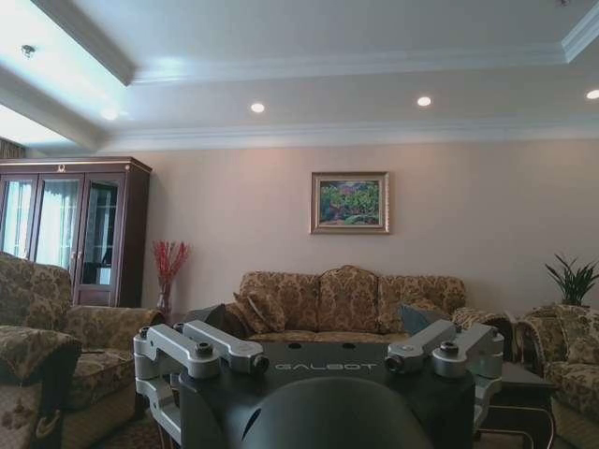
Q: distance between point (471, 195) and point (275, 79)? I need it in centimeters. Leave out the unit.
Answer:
219
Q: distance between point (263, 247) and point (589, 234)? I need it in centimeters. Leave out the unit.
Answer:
312
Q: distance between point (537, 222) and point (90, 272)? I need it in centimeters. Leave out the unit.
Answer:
438
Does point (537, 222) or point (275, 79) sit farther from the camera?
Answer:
point (537, 222)
